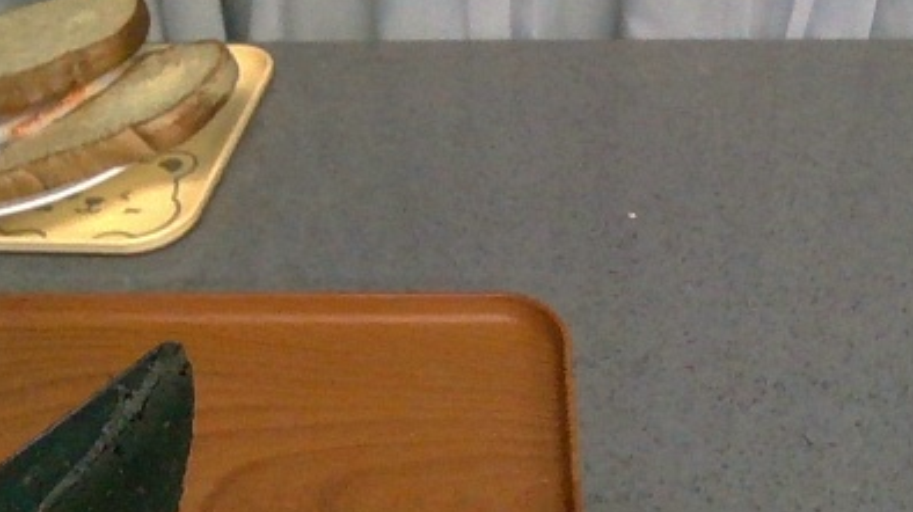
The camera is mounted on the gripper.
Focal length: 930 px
Can the camera see the wood tray right now? Answer yes or no.
yes
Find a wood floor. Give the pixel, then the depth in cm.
This image doesn't seem to have a wood floor in it.
